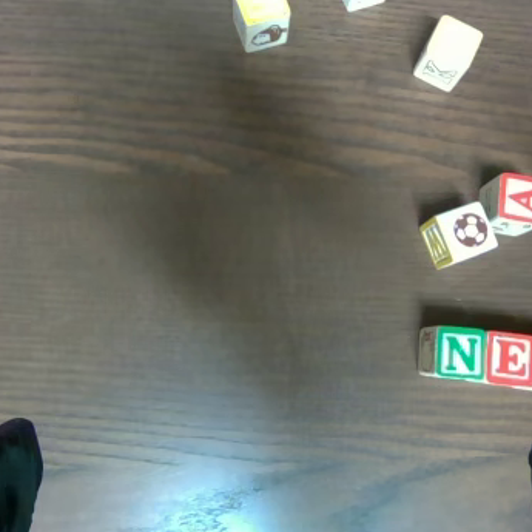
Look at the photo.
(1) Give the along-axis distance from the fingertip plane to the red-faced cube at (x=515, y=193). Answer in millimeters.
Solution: 226mm.
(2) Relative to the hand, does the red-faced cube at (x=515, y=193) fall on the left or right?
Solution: Right.
